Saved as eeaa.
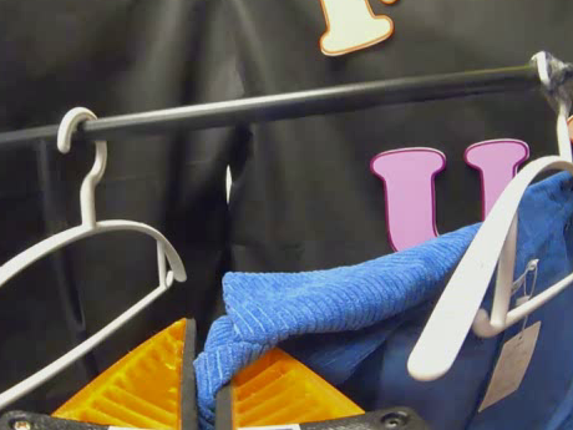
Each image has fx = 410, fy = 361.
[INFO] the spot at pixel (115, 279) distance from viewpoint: 25.4 inches
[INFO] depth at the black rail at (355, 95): 9.8 inches
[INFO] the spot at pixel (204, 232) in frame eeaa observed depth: 35.8 inches
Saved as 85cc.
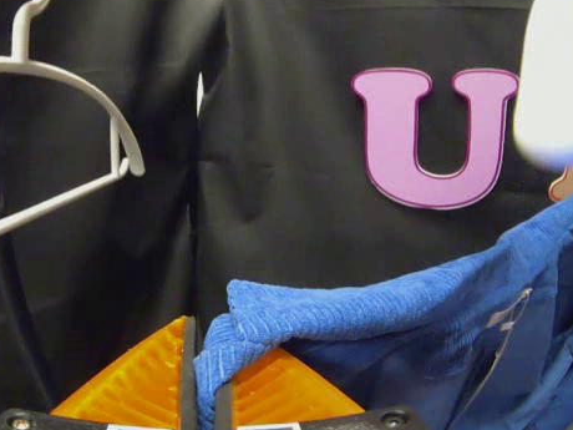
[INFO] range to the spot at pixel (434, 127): 28.8 inches
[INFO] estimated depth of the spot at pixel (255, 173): 36.8 inches
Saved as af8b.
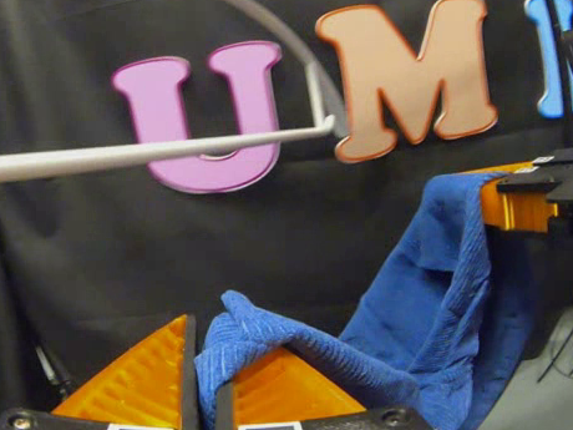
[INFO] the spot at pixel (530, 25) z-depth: 25.5 inches
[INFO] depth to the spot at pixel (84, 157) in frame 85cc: 22.6 inches
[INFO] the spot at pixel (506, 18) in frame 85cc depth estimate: 23.7 inches
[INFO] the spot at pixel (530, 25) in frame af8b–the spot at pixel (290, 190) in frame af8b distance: 26.1 inches
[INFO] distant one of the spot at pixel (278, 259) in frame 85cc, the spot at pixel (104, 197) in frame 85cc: the spot at pixel (278, 259) in frame 85cc
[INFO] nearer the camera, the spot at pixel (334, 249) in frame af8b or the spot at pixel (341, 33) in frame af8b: the spot at pixel (341, 33) in frame af8b
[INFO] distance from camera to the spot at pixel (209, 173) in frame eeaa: 36.4 inches
